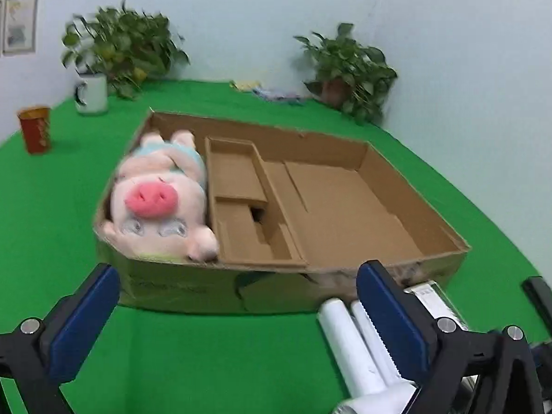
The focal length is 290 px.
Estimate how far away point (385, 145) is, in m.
0.884
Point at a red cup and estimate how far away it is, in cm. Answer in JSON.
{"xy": [35, 135], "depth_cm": 45.9}
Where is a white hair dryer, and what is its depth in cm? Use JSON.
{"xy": [354, 365], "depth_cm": 19.2}
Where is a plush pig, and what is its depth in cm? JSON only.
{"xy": [160, 204], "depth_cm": 23.3}
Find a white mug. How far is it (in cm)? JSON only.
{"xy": [91, 94], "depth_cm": 67.7}
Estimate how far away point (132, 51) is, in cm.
91.5
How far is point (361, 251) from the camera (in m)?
0.368
